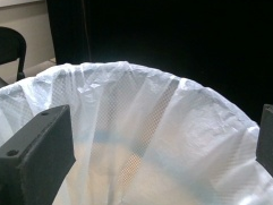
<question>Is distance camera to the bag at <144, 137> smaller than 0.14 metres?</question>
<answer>No</answer>
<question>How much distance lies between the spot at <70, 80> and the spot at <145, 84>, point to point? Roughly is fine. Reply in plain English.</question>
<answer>roughly 0.08 metres</answer>
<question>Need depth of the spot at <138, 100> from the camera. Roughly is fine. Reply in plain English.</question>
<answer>About 0.27 metres.</answer>
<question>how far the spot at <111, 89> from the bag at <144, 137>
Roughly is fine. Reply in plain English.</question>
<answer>Roughly 0.07 metres.</answer>
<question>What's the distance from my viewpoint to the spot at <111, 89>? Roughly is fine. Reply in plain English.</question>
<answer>The depth is 0.27 metres.</answer>
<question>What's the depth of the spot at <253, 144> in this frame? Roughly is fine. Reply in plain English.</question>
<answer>Its depth is about 0.19 metres.</answer>
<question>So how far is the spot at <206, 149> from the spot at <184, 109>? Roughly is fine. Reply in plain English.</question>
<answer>Approximately 0.05 metres.</answer>
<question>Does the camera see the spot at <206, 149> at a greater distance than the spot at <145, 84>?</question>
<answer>No</answer>
